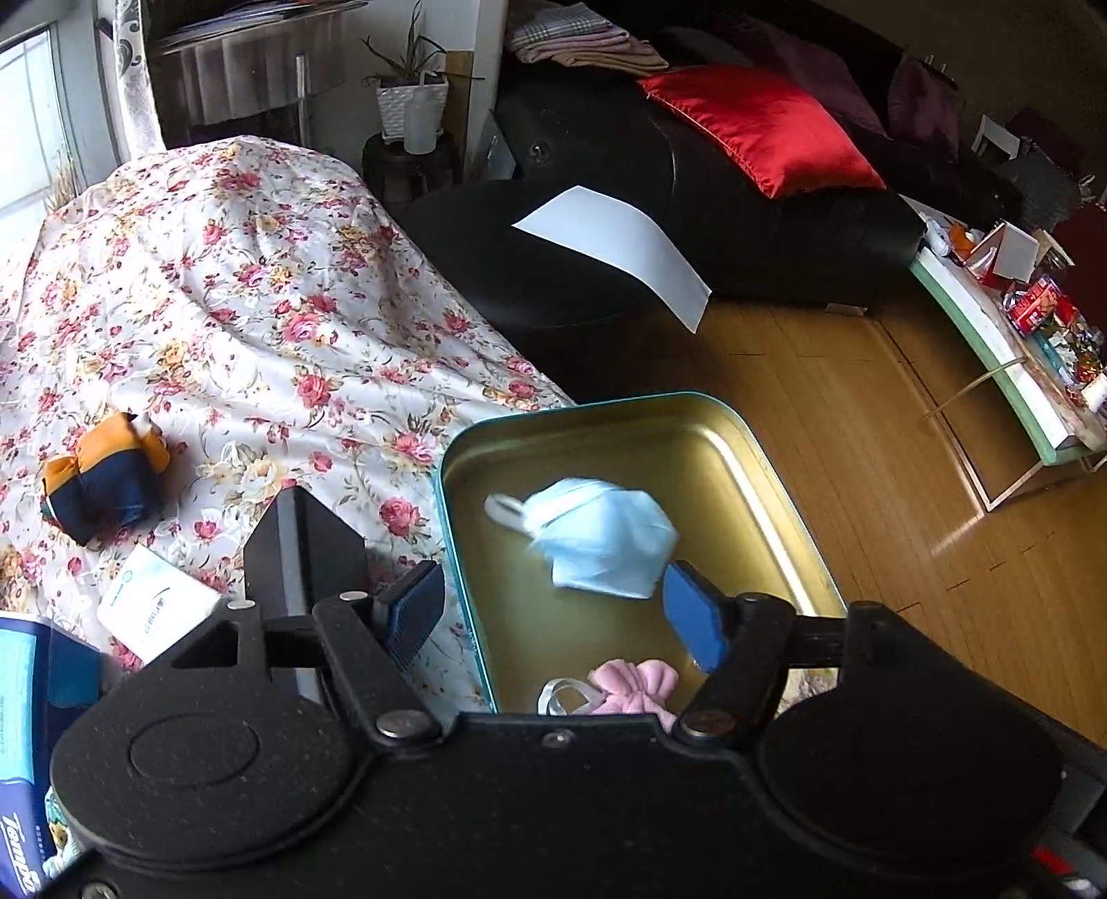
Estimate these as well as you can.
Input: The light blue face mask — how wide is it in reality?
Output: 53 mm.
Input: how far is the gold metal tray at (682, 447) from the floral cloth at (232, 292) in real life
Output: 351 mm.
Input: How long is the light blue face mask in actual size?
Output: 96 mm.
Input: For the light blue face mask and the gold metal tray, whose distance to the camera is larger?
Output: The gold metal tray.
